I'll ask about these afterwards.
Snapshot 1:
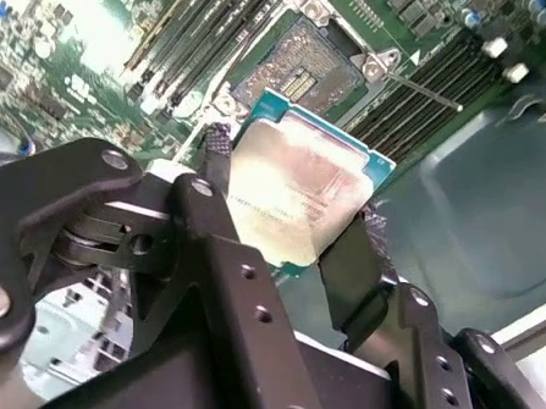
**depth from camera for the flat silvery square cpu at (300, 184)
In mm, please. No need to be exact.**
143mm

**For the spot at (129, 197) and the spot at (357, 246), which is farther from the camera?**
the spot at (357, 246)

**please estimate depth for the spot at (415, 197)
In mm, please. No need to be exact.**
295mm

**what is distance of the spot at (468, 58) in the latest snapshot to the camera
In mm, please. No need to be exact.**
277mm

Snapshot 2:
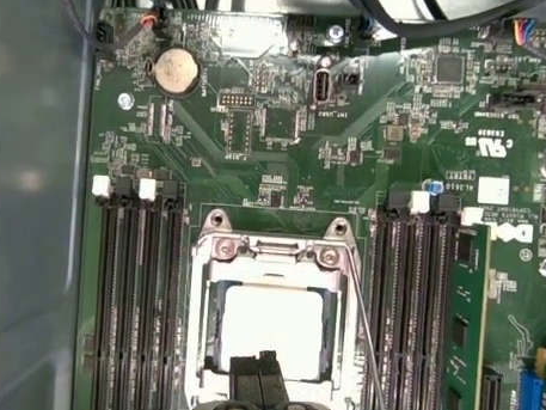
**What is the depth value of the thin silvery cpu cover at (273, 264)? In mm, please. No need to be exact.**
211mm

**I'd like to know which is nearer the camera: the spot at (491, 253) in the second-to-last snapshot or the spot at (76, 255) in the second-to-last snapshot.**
the spot at (76, 255) in the second-to-last snapshot

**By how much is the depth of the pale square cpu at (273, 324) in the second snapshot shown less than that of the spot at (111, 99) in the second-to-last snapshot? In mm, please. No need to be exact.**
77mm

